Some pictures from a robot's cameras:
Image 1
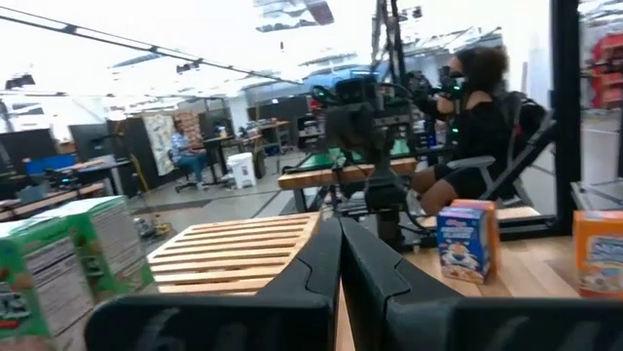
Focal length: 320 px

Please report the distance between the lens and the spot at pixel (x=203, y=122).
5.62 meters

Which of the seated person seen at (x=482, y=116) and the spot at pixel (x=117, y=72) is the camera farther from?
the spot at pixel (x=117, y=72)

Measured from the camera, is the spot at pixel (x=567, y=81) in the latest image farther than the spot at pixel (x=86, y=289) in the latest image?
yes

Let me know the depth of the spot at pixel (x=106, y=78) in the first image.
4.93 meters

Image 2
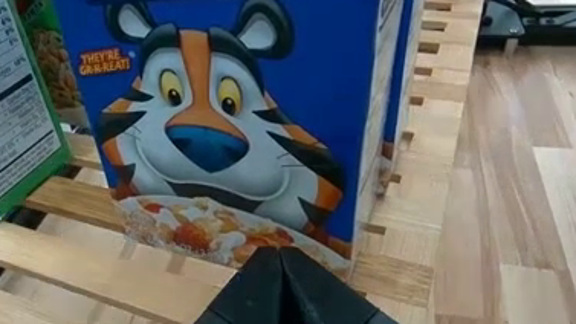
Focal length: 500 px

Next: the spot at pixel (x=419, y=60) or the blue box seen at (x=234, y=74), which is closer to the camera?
the blue box seen at (x=234, y=74)

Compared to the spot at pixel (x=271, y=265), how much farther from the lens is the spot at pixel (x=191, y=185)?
0.04 meters

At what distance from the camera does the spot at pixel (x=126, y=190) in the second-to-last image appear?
4.51 meters

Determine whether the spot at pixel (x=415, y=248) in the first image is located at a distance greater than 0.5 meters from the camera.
yes

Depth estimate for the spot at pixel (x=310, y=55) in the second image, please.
0.10 meters

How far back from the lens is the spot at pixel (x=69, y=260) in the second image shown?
0.15 meters

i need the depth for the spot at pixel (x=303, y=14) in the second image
0.09 meters

